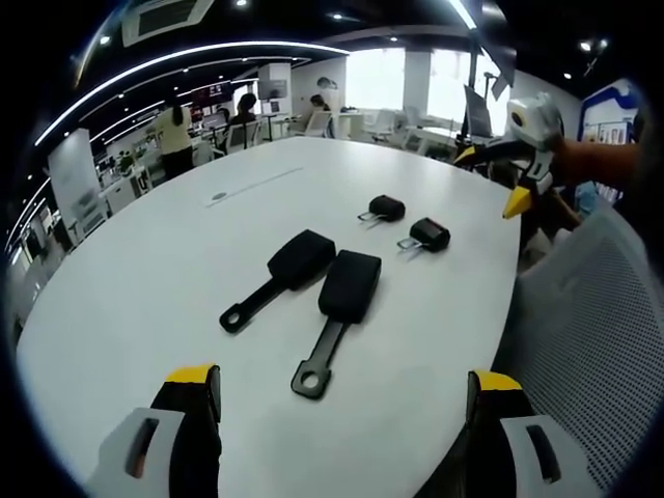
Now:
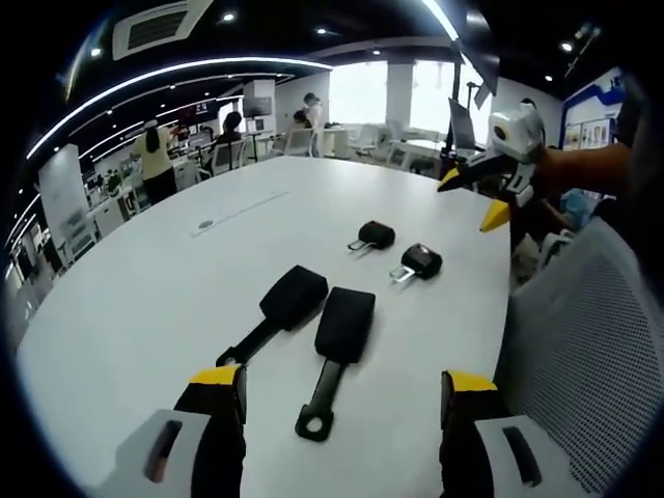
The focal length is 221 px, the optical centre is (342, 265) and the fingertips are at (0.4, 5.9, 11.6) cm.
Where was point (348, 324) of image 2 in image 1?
[353, 284]
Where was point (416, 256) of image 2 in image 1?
[424, 229]
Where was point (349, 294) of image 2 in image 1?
[355, 257]
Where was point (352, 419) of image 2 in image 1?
[350, 379]
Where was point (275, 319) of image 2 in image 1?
[281, 278]
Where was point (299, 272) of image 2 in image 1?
[308, 235]
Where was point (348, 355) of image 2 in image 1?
[350, 315]
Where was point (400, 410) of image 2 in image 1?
[400, 374]
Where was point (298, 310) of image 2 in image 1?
[304, 272]
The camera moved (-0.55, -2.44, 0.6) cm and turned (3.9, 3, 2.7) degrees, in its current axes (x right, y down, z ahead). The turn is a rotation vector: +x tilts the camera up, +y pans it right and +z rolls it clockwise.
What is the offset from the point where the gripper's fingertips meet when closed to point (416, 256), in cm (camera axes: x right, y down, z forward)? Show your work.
Same point in image 1: (424, 229)
Lens distortion: too large to triangulate
Estimated depth: about 30.0 cm
Right of the camera: about 10.5 cm
Down from the camera: about -1.3 cm
From the fingertips = (right, down, depth) - fingertips = (10.5, -1.3, 30.0) - (0.4, 5.9, 11.6) = (10.1, -7.2, 18.4) cm
Is that point where the fingertips would close? no
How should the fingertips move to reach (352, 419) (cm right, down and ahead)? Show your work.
Same point in image 1: (350, 379)
Lens distortion: too large to triangulate
Estimated depth: about 15.7 cm
Right of the camera: about 0.8 cm
Down from the camera: about 13.3 cm
From the fingertips = (right, down, depth) - fingertips = (0.8, 13.3, 15.7) - (0.4, 5.9, 11.6) = (0.4, 7.4, 4.1) cm
Is that point where the fingertips would close? no
